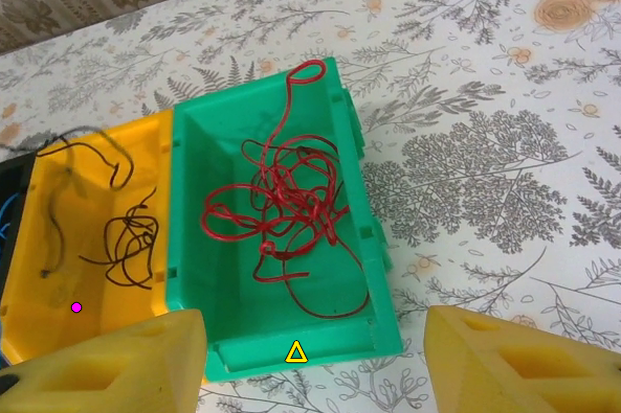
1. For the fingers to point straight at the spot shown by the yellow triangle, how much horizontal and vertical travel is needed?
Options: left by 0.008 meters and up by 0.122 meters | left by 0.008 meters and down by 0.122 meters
left by 0.008 meters and down by 0.122 meters
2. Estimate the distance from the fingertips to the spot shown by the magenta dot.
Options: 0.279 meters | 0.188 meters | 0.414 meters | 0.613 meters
0.279 meters
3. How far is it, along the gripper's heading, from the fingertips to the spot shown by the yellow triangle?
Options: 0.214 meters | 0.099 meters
0.099 meters
